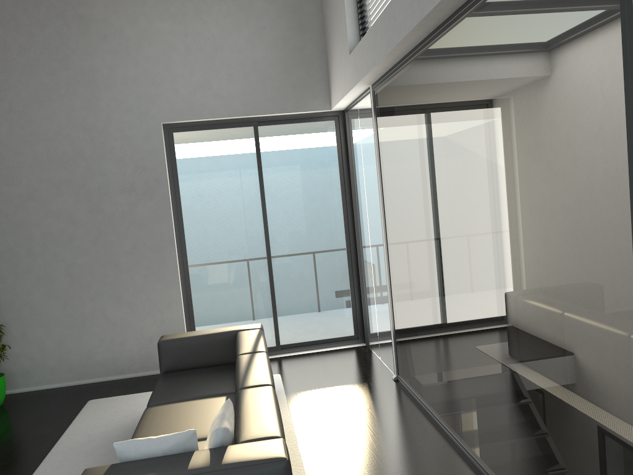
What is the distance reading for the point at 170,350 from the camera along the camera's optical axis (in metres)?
4.71

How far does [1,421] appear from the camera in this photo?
4999 millimetres

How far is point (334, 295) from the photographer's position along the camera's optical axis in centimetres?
637

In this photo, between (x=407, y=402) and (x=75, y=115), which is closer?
(x=407, y=402)

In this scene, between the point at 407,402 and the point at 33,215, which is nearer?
the point at 407,402

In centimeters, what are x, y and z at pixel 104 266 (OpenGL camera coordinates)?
(-227, -31, -587)

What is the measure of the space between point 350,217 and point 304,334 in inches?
57.5

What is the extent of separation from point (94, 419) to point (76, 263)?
5.83ft

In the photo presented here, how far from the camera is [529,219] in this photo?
8.11 ft

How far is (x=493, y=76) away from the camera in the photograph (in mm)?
2661

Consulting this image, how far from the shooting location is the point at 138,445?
8.21 feet

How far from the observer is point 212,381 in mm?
4327

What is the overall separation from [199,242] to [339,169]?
5.82ft

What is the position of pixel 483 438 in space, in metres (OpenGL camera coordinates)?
(0.99, -1.20, -3.26)

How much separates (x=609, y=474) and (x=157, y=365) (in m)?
4.88

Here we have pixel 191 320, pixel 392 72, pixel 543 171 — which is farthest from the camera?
pixel 191 320

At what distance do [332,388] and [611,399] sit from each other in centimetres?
325

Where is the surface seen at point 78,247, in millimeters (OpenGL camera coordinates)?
(-2529, -102, -5817)

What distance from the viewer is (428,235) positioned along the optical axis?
3.82 metres

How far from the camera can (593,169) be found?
6.55 feet

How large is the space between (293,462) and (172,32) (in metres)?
4.48

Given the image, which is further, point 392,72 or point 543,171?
point 392,72

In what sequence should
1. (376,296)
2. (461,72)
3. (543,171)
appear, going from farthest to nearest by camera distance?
1. (376,296)
2. (461,72)
3. (543,171)
